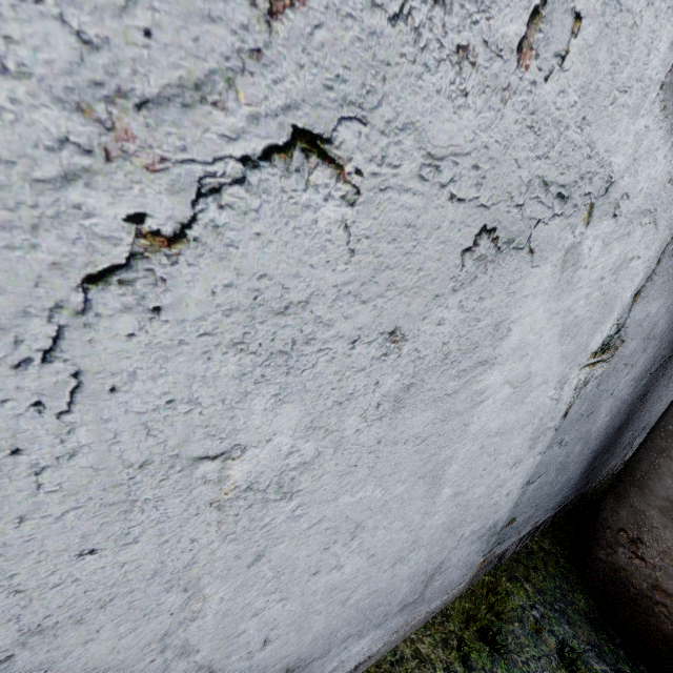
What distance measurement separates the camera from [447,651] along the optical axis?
4.28 metres

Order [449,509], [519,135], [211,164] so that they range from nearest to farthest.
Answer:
[211,164]
[519,135]
[449,509]

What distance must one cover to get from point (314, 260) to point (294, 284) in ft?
0.35

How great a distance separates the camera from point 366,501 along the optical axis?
2129 mm

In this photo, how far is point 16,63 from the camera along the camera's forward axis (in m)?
0.63

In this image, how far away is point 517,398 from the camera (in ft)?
8.76

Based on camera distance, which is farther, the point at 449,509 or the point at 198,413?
the point at 449,509

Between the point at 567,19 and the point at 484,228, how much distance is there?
769 mm

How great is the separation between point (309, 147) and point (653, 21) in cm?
181

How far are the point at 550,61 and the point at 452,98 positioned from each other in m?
0.52

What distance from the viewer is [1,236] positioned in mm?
729

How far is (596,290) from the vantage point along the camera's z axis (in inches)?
99.7

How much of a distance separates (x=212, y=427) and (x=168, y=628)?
4.03ft

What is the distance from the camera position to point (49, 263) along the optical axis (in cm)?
79

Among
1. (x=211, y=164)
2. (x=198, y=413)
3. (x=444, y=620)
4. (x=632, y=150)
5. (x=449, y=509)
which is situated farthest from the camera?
(x=444, y=620)

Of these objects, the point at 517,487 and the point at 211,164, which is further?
the point at 517,487

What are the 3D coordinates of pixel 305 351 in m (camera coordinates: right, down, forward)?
(-0.12, 0.06, 1.32)

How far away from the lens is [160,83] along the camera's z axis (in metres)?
0.75

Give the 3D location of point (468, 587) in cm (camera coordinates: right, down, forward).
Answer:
(195, 370, 496)

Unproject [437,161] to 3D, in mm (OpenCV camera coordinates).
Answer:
(374, -645, 1240)

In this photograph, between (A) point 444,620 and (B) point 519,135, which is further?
(A) point 444,620

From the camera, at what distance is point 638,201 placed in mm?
2230

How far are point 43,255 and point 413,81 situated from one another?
1138mm
